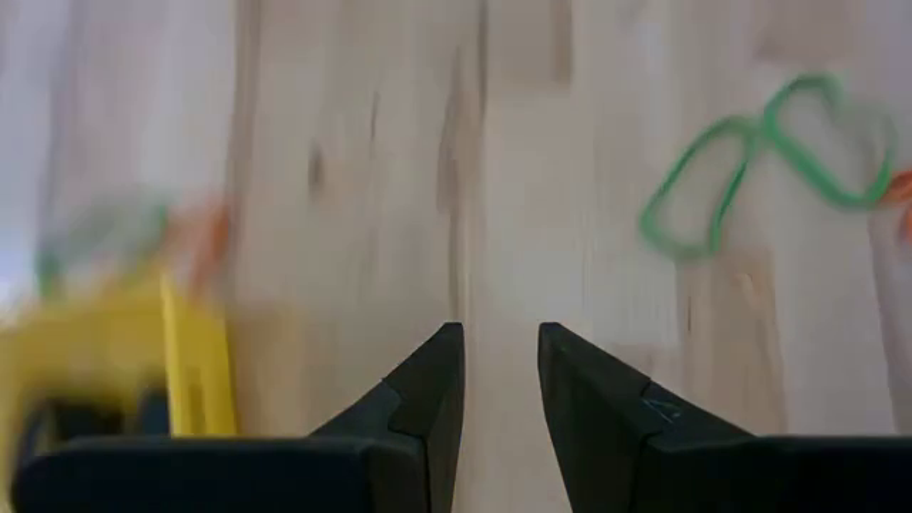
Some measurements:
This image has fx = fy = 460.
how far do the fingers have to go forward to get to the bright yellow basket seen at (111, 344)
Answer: Looks like 84 mm.
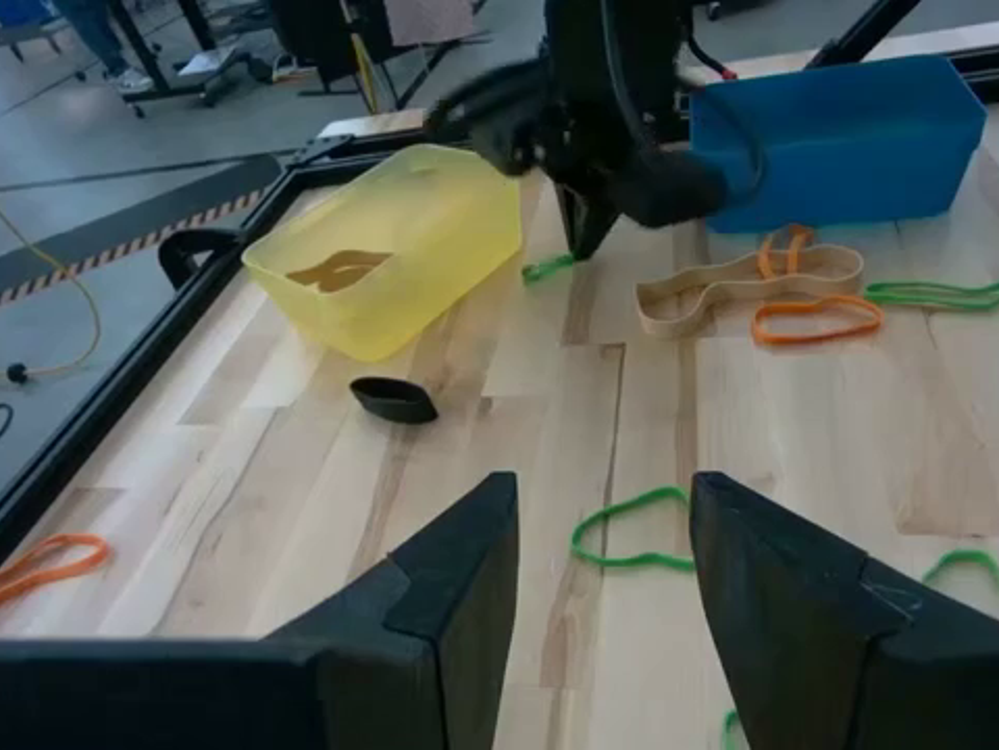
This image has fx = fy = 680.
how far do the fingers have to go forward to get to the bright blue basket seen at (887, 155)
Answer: Looks like 370 mm.
